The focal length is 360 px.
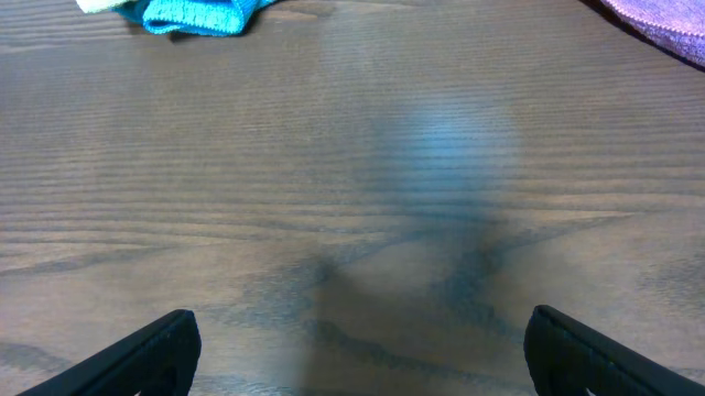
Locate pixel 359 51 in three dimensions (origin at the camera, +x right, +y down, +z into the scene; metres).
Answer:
(0.003, -0.106, 0.255)

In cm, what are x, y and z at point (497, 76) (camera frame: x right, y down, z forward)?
(9.3, -8.1, 23.4)

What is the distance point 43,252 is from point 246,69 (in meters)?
0.171

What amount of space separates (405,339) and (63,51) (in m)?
0.341

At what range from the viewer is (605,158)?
0.202 metres

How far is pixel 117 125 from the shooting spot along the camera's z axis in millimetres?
247

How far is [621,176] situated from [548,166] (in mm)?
39

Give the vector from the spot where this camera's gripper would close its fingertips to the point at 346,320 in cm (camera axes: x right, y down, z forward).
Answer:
(-0.4, 2.7, 8.3)

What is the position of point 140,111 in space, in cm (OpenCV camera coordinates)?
(-15.2, -6.1, 25.0)

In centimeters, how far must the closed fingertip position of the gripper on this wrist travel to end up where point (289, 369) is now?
9.5

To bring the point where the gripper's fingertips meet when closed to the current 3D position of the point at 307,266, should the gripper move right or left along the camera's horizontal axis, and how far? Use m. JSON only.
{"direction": "left", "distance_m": 0.025}

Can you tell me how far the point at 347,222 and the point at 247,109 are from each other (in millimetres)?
109

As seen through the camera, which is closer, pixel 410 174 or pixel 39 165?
pixel 410 174

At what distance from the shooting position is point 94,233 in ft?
0.698

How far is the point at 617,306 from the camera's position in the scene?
16.9 centimetres

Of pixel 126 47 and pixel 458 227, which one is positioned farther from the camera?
pixel 126 47

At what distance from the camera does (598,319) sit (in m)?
0.167

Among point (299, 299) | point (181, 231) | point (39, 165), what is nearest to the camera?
point (299, 299)

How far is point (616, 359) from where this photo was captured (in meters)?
0.064

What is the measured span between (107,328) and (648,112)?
331 mm

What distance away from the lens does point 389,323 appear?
0.577 feet

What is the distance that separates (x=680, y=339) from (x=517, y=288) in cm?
7.1

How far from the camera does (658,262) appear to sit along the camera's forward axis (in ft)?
0.576

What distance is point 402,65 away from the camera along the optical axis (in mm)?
246

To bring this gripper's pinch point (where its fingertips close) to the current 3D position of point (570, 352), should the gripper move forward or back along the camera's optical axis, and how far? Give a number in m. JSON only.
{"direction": "back", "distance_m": 0.019}

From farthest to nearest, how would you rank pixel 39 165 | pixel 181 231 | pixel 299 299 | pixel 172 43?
pixel 172 43, pixel 39 165, pixel 181 231, pixel 299 299
